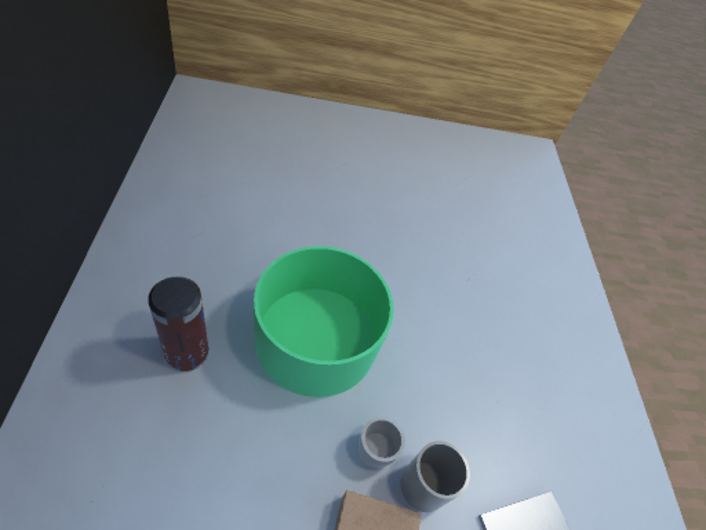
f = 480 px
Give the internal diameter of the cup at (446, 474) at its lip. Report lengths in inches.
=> roughly 2 inches
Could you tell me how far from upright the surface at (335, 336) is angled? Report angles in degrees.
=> roughly 90 deg
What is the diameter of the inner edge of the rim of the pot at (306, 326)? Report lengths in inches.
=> roughly 6 inches
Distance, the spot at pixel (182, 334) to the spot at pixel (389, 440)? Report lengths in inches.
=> roughly 11 inches
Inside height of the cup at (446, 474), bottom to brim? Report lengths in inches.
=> roughly 3 inches
